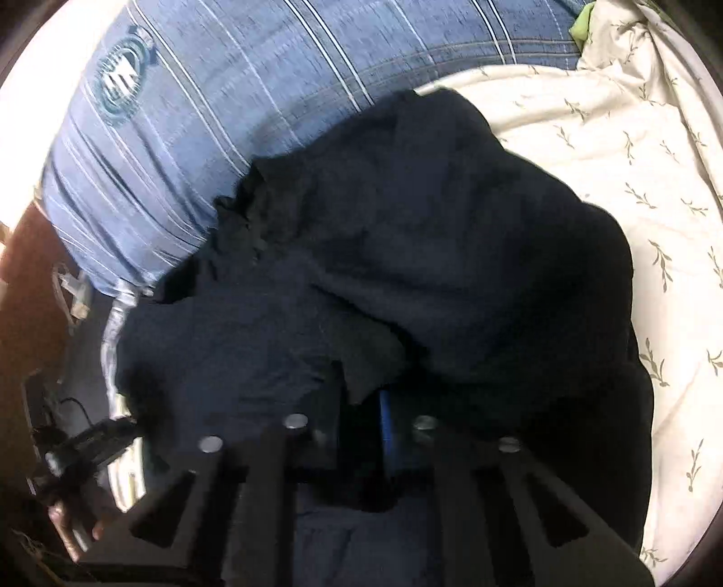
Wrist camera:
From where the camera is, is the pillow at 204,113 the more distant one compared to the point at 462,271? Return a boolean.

true

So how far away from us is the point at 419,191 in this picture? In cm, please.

Roughly 13.3 cm from the viewpoint.

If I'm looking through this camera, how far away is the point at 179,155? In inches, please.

I'd say 10.6 in.

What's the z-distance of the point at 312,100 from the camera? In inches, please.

8.9 in.

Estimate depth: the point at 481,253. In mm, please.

Approximately 106 mm.

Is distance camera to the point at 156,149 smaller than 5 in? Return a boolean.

false

